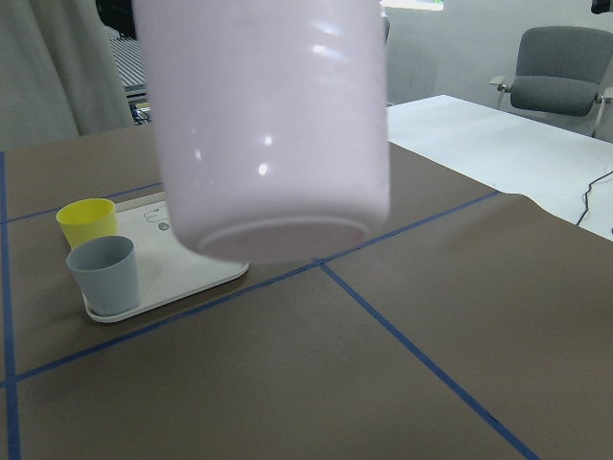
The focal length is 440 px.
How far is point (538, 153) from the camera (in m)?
1.230
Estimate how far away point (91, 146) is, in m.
1.087
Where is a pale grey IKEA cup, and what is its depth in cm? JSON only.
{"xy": [102, 264], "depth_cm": 57.3}
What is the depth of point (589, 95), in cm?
223.3
